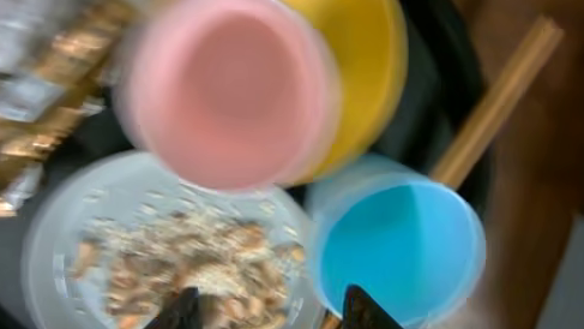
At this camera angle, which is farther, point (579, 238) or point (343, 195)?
point (579, 238)

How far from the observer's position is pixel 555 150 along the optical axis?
26.1cm

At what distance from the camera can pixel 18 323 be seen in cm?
26.1

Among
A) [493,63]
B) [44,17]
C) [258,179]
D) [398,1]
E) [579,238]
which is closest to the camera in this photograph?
[258,179]

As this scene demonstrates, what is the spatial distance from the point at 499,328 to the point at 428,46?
222 millimetres

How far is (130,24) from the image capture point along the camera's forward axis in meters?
0.179

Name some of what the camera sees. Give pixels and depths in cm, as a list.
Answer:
- bowl [365,37]: 19.3 cm
- blurred pink cup [233,84]: 21.5 cm
- blue cup [399,253]: 22.3 cm

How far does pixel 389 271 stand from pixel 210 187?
0.119 meters

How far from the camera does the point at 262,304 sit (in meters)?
0.257

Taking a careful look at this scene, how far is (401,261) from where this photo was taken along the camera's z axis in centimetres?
21.9

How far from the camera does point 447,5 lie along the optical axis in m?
0.205

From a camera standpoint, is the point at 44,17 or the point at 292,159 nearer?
the point at 292,159

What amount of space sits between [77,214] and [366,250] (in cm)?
17.8

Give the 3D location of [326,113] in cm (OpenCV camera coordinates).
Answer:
(1.3, -1.9, 14.8)

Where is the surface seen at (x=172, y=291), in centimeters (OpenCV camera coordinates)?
(-7.3, 7.7, 23.3)

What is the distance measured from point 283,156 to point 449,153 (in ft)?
0.388

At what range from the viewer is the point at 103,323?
0.259 meters

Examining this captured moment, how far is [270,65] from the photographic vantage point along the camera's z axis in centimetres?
21.2
